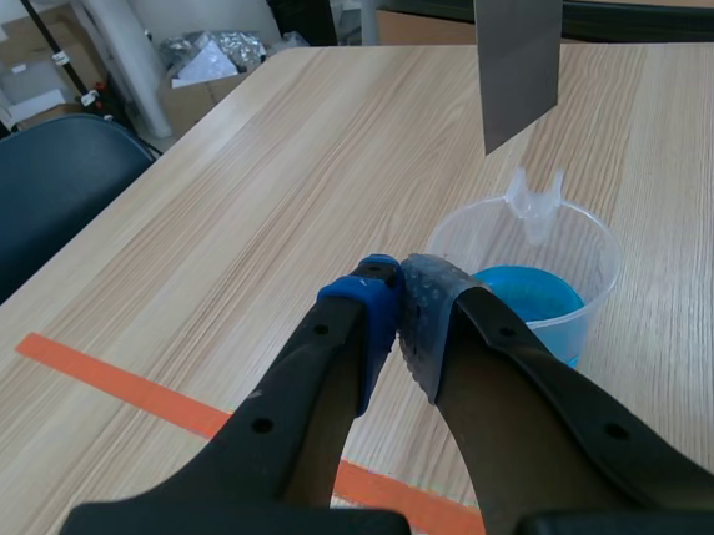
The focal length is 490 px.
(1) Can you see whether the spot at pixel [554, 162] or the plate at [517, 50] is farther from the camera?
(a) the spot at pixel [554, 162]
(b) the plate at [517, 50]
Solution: (a) the spot at pixel [554, 162]
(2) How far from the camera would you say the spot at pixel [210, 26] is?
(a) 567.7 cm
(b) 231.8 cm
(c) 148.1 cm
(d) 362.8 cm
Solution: (b) 231.8 cm
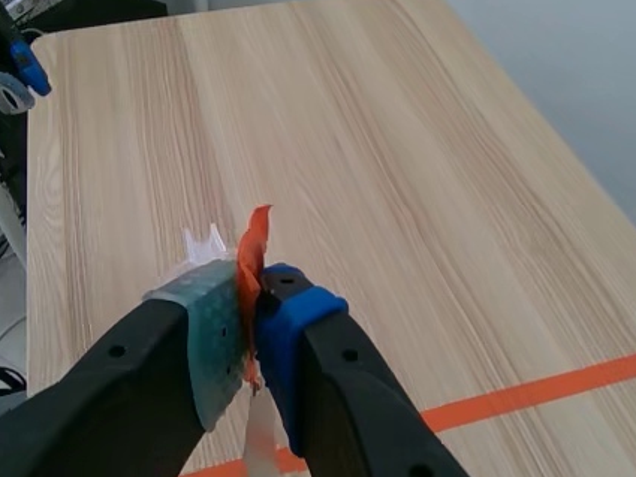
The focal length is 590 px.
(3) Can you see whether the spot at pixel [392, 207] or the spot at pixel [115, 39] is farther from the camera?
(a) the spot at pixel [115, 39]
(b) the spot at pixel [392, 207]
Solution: (a) the spot at pixel [115, 39]
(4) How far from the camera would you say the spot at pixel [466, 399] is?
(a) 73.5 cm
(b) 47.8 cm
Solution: (b) 47.8 cm
